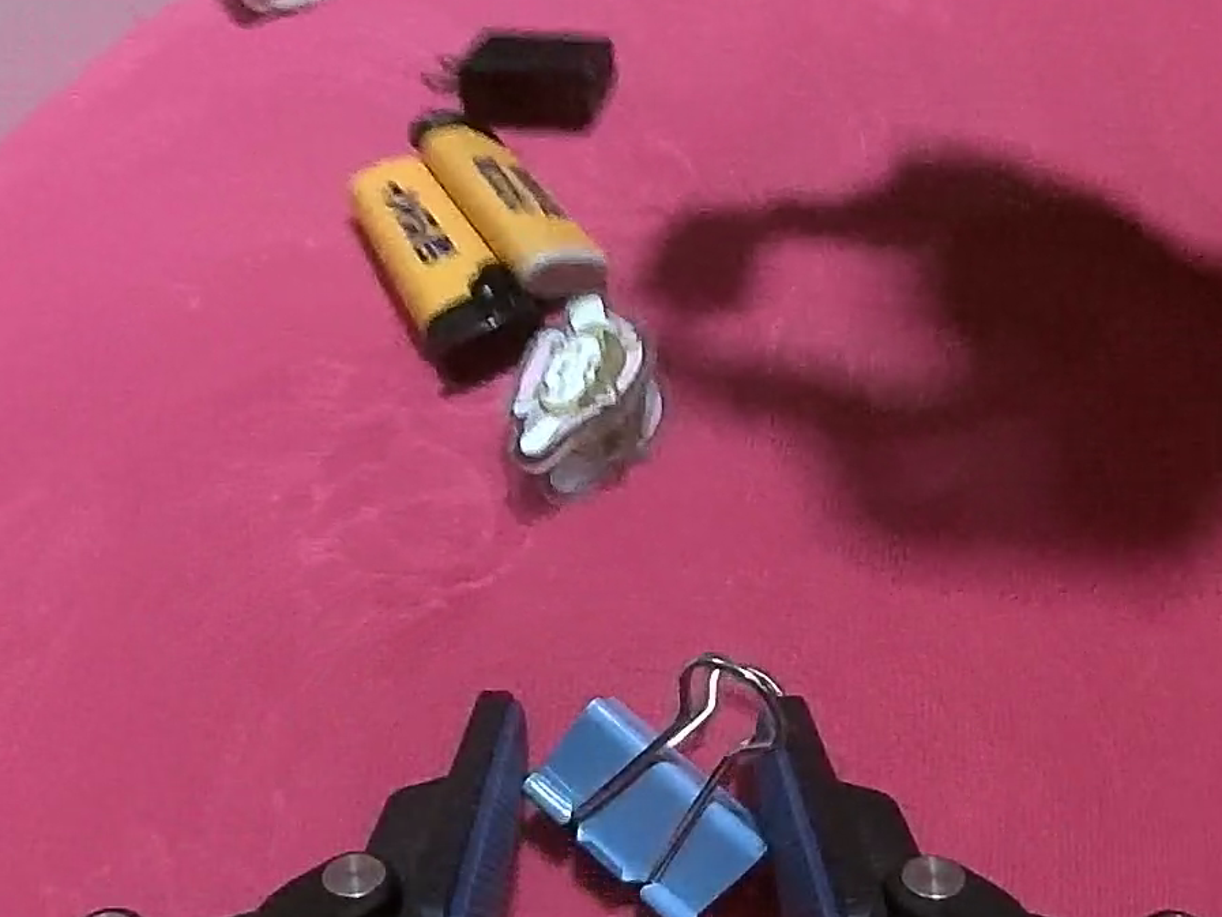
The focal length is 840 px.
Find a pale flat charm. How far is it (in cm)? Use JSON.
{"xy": [581, 402], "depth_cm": 15.3}
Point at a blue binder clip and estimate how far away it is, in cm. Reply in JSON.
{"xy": [649, 825], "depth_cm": 11.8}
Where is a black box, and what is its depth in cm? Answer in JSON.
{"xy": [540, 78], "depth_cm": 22.3}
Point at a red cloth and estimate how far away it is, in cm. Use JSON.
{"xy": [921, 586], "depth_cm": 15.1}
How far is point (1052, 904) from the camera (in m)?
0.12
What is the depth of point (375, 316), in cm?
19.1
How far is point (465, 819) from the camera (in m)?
0.09
